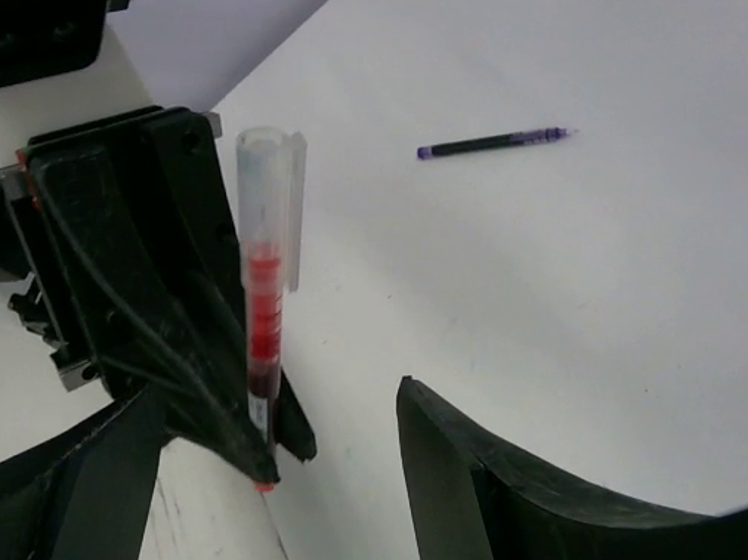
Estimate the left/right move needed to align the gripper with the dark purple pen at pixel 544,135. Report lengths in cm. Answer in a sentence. The arm's lateral step to align the jaws with the dark purple pen at pixel 544,135 is 18.5 centimeters right.
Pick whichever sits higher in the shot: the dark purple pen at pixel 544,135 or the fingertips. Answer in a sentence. The dark purple pen at pixel 544,135 is higher in the shot.
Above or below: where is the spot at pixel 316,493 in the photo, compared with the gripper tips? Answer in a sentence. The spot at pixel 316,493 appears below the gripper tips in the photo.
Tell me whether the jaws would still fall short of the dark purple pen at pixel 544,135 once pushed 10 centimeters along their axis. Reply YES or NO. YES
